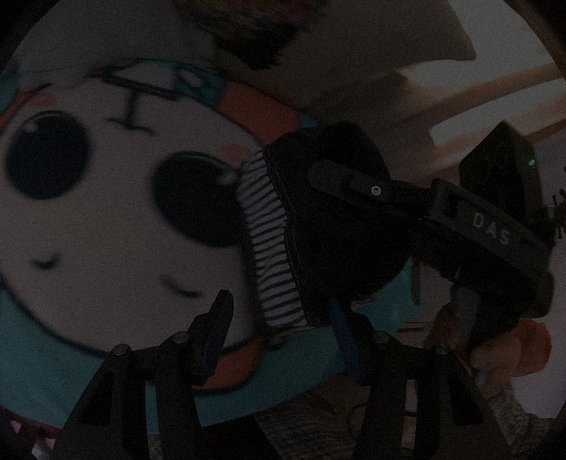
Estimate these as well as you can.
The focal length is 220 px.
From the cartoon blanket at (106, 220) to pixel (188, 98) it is 15.6 centimeters.
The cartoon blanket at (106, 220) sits 12.0 centimeters from the camera.
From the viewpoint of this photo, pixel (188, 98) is 18.6 centimeters away.
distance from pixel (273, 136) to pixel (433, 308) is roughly 105.1 centimeters
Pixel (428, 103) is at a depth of 28.5 centimeters.
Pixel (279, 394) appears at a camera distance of 17.4 centimeters.
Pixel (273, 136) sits 25.9 centimeters from the camera.
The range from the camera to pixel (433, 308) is 82.1 centimeters.
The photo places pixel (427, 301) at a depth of 85.1 centimeters.
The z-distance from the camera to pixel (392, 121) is 35.6 centimeters.
